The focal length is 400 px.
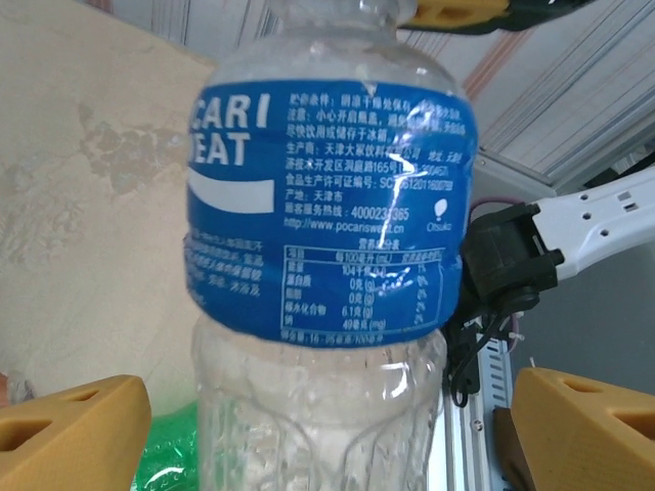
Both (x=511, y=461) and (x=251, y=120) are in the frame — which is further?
(x=511, y=461)

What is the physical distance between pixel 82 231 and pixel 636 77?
0.70 m

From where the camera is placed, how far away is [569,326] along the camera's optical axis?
21.02 inches

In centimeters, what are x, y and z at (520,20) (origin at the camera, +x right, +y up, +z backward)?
(5.6, 6.3, -11.2)

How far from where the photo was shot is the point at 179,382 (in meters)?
0.32

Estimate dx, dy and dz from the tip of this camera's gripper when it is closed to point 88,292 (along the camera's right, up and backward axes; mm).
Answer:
(-193, -6, -231)

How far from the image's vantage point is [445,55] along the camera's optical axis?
1.797 ft

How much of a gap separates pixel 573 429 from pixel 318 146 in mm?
68

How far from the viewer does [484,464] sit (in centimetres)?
38.5

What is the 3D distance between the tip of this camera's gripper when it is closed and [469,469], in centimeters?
36.4

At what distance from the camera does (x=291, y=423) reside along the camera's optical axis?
3.12 inches

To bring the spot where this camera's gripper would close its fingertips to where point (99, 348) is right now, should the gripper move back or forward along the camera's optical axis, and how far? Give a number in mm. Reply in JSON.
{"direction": "forward", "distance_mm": 214}

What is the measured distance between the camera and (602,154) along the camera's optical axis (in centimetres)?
64.2

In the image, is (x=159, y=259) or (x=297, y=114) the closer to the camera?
(x=297, y=114)

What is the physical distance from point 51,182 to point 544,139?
672 mm

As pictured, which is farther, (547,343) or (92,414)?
(547,343)

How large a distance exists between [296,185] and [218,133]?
0.02m

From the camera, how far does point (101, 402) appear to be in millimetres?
76

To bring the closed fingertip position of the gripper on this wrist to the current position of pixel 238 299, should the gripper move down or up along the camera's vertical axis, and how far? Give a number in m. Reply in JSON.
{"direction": "up", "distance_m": 0.024}

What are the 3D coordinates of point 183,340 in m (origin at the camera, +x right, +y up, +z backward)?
(-0.117, -0.082, -0.335)

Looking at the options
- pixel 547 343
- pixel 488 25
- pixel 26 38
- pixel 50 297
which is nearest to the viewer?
pixel 488 25

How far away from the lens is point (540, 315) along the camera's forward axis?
52.3cm

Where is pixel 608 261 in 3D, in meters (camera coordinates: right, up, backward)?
(0.467, -0.030, -0.647)

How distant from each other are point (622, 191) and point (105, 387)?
0.38 metres

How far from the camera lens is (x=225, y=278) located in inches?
2.91

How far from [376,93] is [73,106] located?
443 millimetres

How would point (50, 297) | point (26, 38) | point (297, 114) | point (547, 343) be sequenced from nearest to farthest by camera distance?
point (297, 114) → point (50, 297) → point (26, 38) → point (547, 343)
